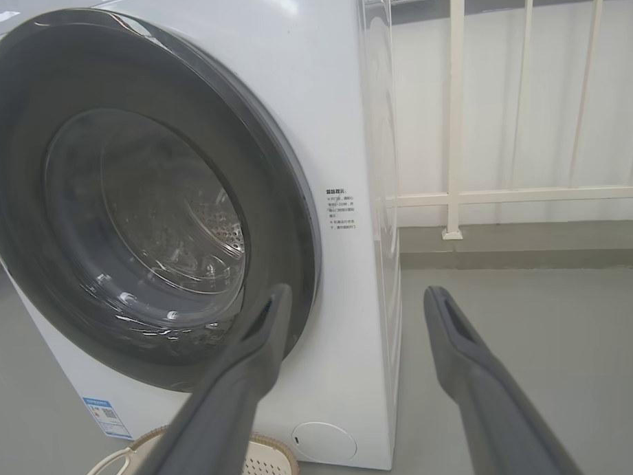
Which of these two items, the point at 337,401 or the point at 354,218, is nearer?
the point at 354,218

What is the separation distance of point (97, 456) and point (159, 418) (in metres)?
0.18

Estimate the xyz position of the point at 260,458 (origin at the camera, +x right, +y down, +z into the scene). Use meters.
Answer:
(-0.082, 0.322, 0.496)

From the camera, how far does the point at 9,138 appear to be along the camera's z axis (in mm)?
411

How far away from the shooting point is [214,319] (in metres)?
0.48

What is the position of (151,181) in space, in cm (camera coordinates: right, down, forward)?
(-21.5, -7.3, 46.2)

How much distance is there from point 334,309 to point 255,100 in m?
0.25

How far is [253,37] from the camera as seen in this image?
313 mm

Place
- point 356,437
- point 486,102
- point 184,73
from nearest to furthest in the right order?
point 184,73, point 356,437, point 486,102

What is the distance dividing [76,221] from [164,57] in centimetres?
30.8

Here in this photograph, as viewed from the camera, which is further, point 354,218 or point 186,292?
point 186,292

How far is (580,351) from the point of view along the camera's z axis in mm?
686

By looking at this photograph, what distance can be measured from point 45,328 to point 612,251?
4.582 ft

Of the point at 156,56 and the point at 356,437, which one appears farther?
the point at 356,437

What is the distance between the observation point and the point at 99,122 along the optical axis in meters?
0.43

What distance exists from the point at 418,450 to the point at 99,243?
0.60m

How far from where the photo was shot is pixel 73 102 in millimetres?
381

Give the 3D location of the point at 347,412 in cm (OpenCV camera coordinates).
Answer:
(4.4, 24.9, 47.9)

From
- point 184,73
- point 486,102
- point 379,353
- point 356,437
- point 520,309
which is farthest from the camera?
point 486,102

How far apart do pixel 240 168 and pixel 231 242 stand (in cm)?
14.3

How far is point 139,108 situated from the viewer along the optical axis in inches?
14.03

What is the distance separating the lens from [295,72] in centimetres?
31.6

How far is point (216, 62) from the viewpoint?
33.1 centimetres
